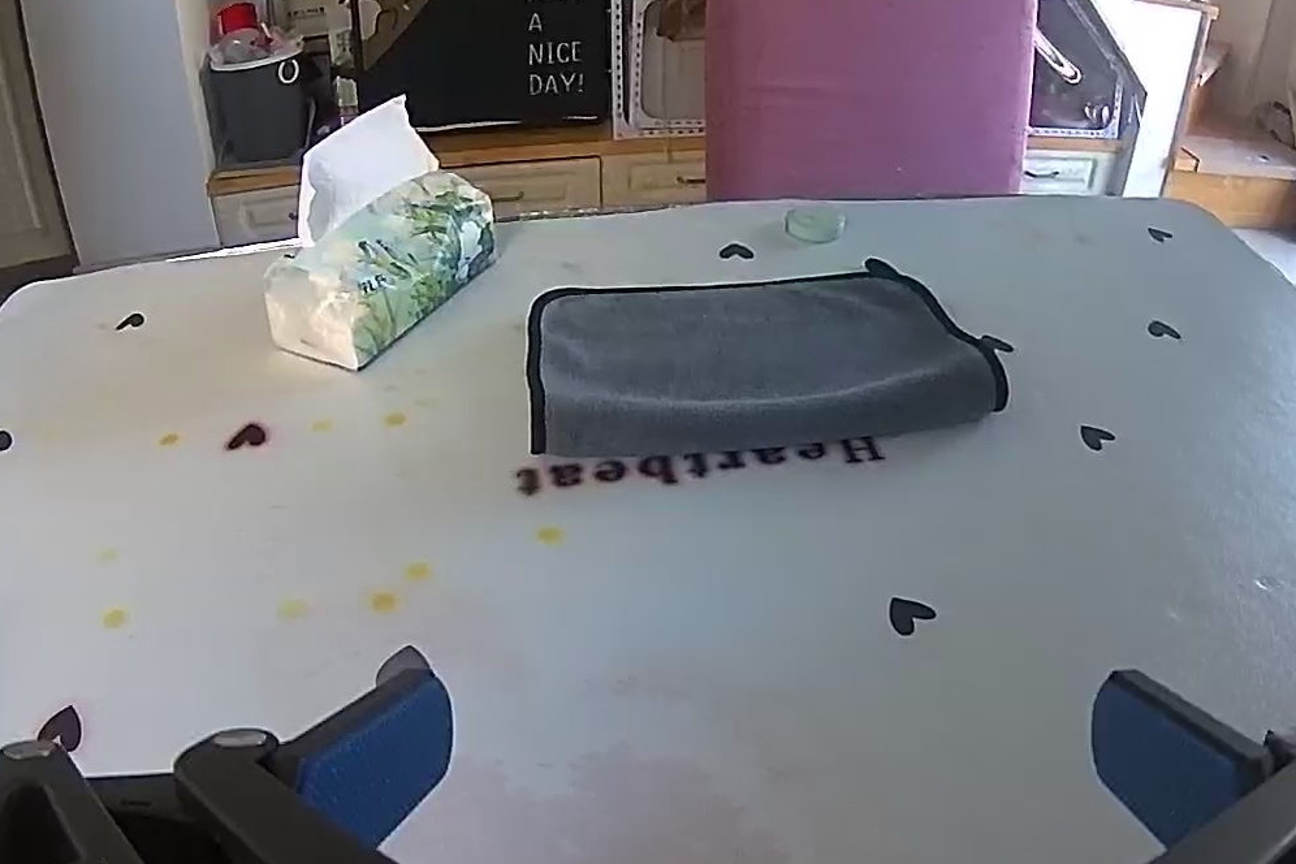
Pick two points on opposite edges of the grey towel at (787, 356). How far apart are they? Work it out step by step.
Physical span ≈ 29.8 cm
Edge pixels: (528, 381), (977, 339)
Span in the image = √((977 − 528)² + (381 − 339)²) = 451 px
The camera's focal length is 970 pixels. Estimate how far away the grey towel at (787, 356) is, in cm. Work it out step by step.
Distance = focal length × physical span / span in the image = 970 × 29.8 / 451 = 64.1 cm
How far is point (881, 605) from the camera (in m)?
0.496
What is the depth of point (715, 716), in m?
0.436
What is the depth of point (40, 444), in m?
0.535
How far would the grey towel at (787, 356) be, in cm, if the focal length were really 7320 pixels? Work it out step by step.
Distance = focal length × physical span / span in the image = 7320 × 29.8 / 451 = 483.7 cm
